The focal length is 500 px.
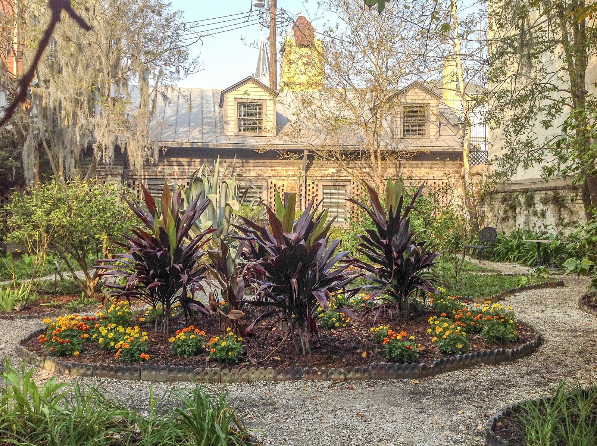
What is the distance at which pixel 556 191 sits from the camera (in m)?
12.2

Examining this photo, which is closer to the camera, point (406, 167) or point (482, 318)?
point (482, 318)

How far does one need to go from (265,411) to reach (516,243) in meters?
10.6

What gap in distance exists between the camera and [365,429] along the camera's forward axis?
290cm

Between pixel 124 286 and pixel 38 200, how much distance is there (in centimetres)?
311

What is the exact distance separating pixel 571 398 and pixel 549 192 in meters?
10.9

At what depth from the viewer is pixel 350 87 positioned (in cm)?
1441

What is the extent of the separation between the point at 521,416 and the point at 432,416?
53 cm

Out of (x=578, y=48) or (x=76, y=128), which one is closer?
(x=578, y=48)

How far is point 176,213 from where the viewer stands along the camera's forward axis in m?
4.59

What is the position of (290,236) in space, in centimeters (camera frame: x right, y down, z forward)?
(-6, 10, 376)

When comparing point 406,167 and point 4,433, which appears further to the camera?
point 406,167

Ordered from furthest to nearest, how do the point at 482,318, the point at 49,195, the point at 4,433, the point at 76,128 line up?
the point at 76,128, the point at 49,195, the point at 482,318, the point at 4,433

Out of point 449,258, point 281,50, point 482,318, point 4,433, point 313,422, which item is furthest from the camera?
point 281,50

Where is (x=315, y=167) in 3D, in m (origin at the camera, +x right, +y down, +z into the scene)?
(0.55, -1.80, 16.27)

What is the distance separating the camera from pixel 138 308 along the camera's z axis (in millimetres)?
6855

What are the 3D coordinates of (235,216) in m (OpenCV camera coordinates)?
(-0.95, -0.10, 7.58)

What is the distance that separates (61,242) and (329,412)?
545 cm

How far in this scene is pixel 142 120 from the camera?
1327cm

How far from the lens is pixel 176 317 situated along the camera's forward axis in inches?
214

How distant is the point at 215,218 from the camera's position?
6742mm

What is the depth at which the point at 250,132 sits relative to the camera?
16406 millimetres

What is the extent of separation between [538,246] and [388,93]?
5.85m
